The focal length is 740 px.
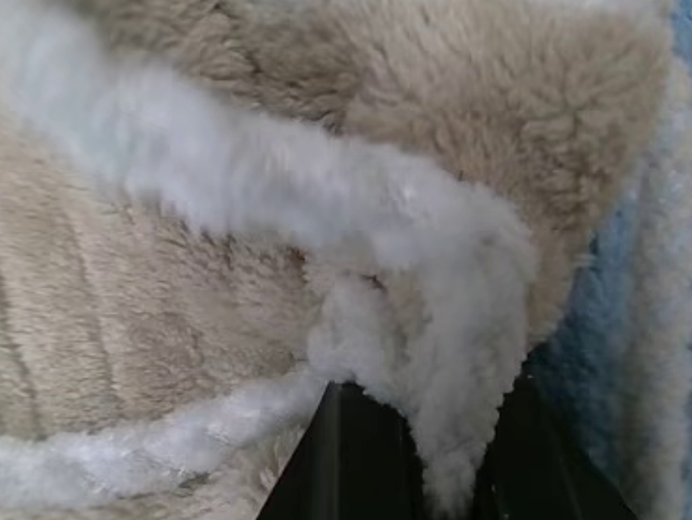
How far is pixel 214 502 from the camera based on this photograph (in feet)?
0.29

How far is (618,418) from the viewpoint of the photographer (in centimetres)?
8.0

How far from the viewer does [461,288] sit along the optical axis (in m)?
0.07

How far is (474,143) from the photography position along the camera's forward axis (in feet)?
0.25

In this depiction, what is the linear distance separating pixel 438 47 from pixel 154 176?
3.2cm

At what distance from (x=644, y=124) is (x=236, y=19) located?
45mm

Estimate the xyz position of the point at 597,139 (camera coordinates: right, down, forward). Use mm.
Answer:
(25, -12, 75)

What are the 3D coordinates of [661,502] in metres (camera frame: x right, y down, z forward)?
(0.035, 0.027, 0.080)

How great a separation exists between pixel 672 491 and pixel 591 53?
48 mm

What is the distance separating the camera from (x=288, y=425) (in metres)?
0.09

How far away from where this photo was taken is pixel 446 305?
0.07m

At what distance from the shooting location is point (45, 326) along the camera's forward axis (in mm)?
92

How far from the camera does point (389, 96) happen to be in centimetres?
7.8

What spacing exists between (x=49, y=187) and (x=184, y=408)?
1.28 inches

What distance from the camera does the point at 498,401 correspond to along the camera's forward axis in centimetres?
6.8

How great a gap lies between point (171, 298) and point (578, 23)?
55 mm

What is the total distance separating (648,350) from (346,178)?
0.122 feet

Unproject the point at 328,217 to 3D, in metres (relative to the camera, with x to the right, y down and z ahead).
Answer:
(-0.002, -0.004, 0.073)
